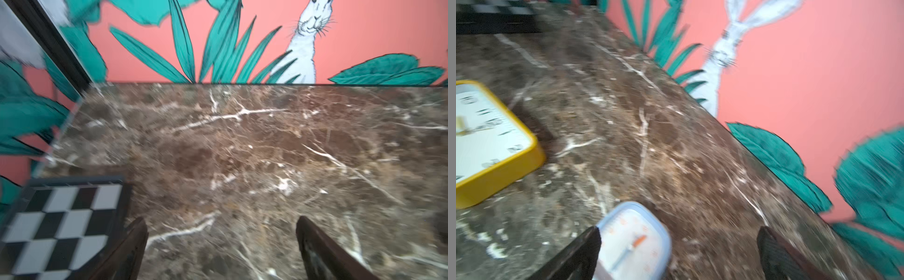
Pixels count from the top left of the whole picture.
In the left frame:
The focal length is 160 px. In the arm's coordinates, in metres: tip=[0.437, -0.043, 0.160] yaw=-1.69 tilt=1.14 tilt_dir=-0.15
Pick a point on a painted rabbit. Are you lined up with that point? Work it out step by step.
Painted rabbit: at (308, 36)
Spot straight below the gripper: (213, 248)
Offset right in the picture ≈ 0.209 m
Offset up in the picture ≈ 0.376 m
Picture right, in the arm's axes = (cos(yaw), sin(yaw)) = (cos(-1.69), sin(-1.69)) = (-0.119, -0.993)
Picture up, in the arm's axes = (-sin(yaw), cos(yaw)) = (0.993, -0.119)
Move = offset right × picture right + offset up × picture up = 0.209 × (-0.119, -0.993) + 0.376 × (0.993, -0.119) = (0.348, -0.252) m
Goal = tip + move = (0.437, -0.043) + (0.348, -0.252) = (0.785, -0.295) m
Length of the move = √(0.348² + (-0.252)²) = 0.430 m
Lined up (within 0.02 m)? 0.430 ≥ 0.02, so no
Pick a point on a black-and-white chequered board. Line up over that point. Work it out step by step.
Black-and-white chequered board: at (60, 218)
Spot straight below the gripper: (213, 248)
Offset right in the picture ≈ -0.183 m
Offset up in the picture ≈ 0.023 m
Picture right, in the arm's axes = (cos(yaw), sin(yaw)) = (cos(-1.69), sin(-1.69)) = (-0.119, -0.993)
Picture up, in the arm's axes = (-sin(yaw), cos(yaw)) = (0.993, -0.119)
Move = offset right × picture right + offset up × picture up = -0.183 × (-0.119, -0.993) + 0.023 × (0.993, -0.119) = (0.045, 0.179) m
Goal = tip + move = (0.437, -0.043) + (0.045, 0.179) = (0.482, 0.136) m
Length of the move = √(0.045² + 0.179²) = 0.185 m
Lined up to begin with (within 0.02 m)? 0.185 ≥ 0.02, so no
